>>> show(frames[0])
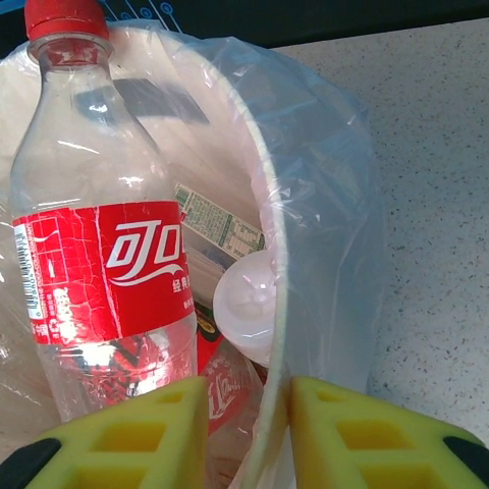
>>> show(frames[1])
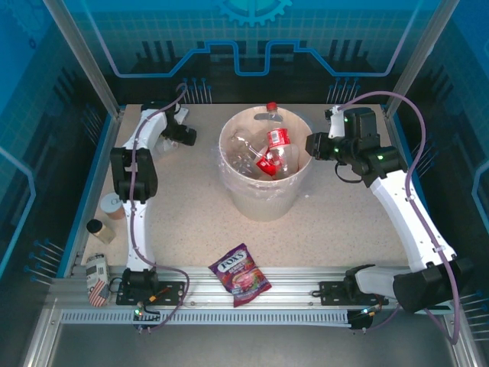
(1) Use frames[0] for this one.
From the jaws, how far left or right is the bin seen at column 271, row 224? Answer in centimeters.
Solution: 0.6 centimeters right.
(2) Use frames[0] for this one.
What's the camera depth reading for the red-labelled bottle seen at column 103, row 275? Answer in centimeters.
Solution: Approximately 13.5 centimeters.
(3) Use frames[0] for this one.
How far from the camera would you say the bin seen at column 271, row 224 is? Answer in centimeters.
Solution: About 10.6 centimeters from the camera.
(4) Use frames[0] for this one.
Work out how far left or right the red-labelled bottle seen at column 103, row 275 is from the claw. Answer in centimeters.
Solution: I'd say 4.9 centimeters left.
